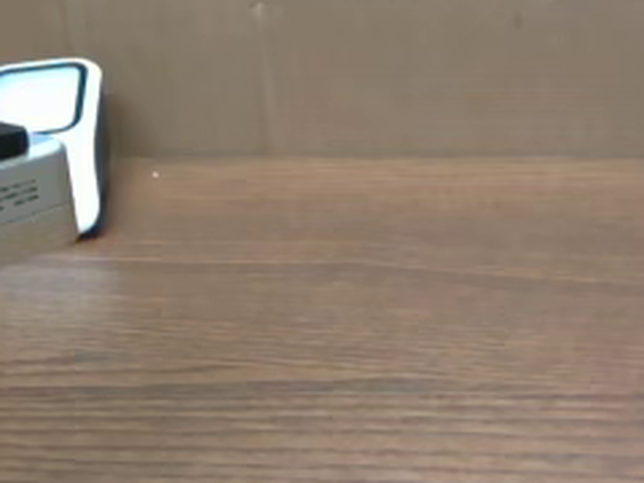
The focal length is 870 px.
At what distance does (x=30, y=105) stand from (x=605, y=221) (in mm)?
369

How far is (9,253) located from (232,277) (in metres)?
0.32

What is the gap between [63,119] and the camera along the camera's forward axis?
0.55 meters

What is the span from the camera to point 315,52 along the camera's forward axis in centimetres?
60.8

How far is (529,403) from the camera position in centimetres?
39.4

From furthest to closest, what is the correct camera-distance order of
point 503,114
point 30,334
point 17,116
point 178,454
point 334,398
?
1. point 503,114
2. point 17,116
3. point 30,334
4. point 334,398
5. point 178,454

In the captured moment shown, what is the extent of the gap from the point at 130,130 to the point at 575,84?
326 millimetres

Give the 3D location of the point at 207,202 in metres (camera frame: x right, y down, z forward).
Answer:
(-0.079, -0.027, 0.590)

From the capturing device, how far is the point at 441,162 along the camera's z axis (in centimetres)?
62.4

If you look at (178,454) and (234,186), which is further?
(234,186)

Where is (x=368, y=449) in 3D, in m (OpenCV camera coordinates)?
(0.018, 0.086, 0.373)

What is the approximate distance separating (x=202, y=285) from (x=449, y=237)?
0.487 feet

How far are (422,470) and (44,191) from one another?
22.7cm

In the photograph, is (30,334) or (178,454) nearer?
(178,454)

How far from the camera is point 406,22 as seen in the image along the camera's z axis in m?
0.59

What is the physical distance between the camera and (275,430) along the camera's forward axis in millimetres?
385

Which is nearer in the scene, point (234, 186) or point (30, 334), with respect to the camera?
point (30, 334)

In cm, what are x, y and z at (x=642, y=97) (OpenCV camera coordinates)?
(20.8, -9.5, 58.6)

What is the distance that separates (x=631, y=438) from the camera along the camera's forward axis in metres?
0.37

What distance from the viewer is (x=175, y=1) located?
60.8cm

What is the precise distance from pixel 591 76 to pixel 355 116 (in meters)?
0.16

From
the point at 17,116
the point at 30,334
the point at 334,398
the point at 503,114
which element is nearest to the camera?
the point at 334,398

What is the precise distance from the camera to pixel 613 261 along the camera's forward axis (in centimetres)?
49.4
